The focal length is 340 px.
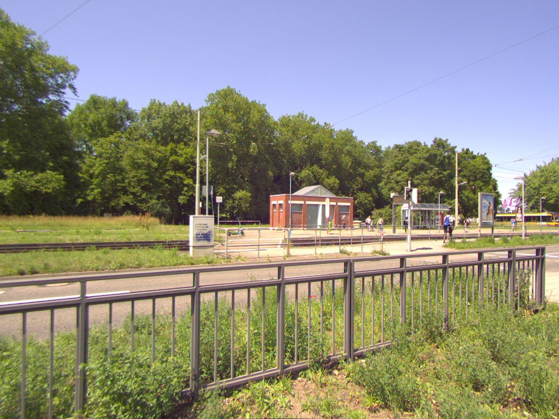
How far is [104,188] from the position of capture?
50.3 metres

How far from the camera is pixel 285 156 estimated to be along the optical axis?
72.5 meters

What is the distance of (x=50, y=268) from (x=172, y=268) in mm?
3042

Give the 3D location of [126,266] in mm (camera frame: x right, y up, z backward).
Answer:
(-4306, -1541, -9685)

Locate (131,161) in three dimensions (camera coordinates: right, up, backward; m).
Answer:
(-21.19, 6.67, -49.48)

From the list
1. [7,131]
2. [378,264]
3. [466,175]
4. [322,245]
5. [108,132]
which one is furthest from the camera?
[466,175]

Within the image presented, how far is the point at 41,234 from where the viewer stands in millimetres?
17093

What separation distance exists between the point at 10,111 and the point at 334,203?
118 feet

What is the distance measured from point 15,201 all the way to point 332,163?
51.7 metres

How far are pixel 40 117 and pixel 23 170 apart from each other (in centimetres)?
1306

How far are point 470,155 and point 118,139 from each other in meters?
72.0

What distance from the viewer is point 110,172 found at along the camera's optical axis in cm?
4757

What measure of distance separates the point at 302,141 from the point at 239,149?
17.6 metres

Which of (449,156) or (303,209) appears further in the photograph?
(449,156)

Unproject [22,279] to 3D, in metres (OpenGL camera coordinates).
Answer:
(-6.18, -1.62, -8.28)

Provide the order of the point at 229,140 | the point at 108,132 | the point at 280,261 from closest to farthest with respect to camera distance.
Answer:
the point at 280,261 → the point at 229,140 → the point at 108,132

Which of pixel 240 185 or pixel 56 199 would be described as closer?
pixel 56 199

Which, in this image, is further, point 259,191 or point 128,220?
point 259,191

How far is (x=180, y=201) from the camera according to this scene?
52129mm

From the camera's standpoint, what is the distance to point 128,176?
46707 millimetres

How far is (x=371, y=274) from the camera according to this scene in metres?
8.99

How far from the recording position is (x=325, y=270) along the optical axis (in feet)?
32.5

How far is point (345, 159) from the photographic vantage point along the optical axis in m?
72.0
